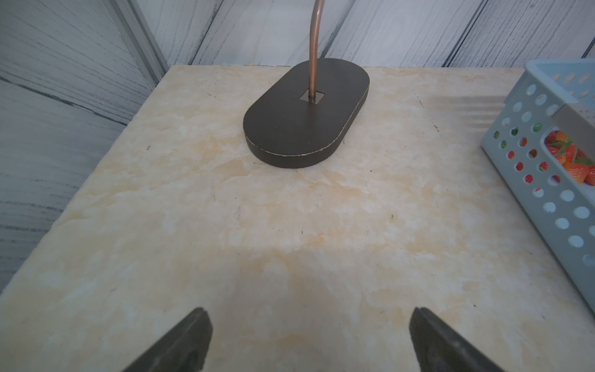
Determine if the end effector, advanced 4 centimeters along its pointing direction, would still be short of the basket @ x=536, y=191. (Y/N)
Y

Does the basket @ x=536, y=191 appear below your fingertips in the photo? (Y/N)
N

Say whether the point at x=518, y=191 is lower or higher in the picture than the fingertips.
higher

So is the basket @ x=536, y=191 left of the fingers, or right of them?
right

